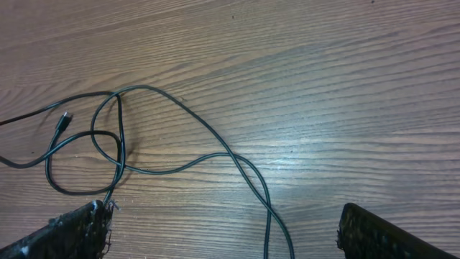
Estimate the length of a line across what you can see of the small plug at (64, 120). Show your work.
True size ~ 2.8 cm
Endpoints: (59, 130), (68, 114)
Size in the image = sqrt((68 - 59)**2 + (130 - 114)**2) = 18 px
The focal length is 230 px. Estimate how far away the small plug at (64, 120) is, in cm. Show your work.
Distance from the camera = focal length * true size / size in the image = 230 * 2.8 / 18 = 35.8 cm
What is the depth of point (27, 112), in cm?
38.2
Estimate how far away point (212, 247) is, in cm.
26.5
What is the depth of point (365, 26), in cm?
28.2
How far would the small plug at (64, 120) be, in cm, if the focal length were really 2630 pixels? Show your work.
Distance from the camera = focal length * true size / size in the image = 2630 * 2.8 / 18 = 409.1 cm
